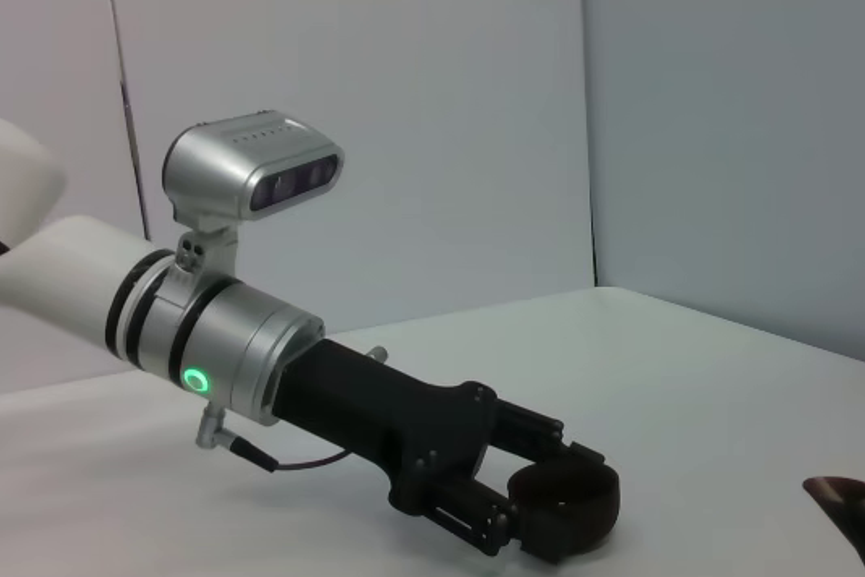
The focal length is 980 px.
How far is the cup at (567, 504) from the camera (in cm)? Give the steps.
True span ≈ 4.6 cm
Opposite edges: (550, 459), (585, 552)
Apparent span = √((585 - 550)² + (552 - 459)²) = 99 px
Distance from the camera = focal length × true span / apparent span = 980 × 4.6 / 99 = 45.5 cm
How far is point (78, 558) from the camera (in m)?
0.468
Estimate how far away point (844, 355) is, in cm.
70.7
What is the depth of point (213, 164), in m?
0.422
